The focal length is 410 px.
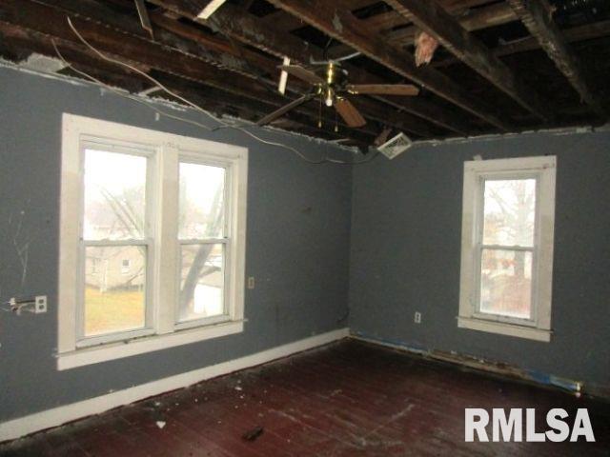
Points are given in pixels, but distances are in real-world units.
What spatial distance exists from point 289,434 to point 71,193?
2.24 meters

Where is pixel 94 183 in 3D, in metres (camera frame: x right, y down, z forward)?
(-1.55, -0.33, 3.02)

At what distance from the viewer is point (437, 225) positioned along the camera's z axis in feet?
14.8

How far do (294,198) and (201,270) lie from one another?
4.26 feet

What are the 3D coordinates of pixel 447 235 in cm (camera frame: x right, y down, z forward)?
(155, 8, 446)

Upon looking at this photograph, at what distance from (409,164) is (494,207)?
1.04 meters

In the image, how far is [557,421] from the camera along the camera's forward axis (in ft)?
10.4

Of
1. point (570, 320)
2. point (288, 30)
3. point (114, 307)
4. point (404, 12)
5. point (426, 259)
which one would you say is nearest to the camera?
point (404, 12)

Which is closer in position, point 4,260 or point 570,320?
point 4,260

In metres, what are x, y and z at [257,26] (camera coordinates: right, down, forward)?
(-0.23, -1.00, 2.02)

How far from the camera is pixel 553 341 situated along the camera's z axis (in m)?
3.84

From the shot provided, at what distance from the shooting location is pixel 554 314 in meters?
3.83

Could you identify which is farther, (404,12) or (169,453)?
(169,453)

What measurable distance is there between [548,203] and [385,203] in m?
1.71

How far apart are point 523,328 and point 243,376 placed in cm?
273

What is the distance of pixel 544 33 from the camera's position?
1931 millimetres

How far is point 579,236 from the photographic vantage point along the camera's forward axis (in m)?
3.72

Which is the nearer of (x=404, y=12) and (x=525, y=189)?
(x=404, y=12)

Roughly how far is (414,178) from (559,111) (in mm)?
1598

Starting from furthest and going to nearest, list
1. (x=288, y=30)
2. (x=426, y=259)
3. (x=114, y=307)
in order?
(x=426, y=259), (x=114, y=307), (x=288, y=30)

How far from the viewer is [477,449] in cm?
275

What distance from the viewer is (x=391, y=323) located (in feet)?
16.0

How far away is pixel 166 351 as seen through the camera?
3385 mm
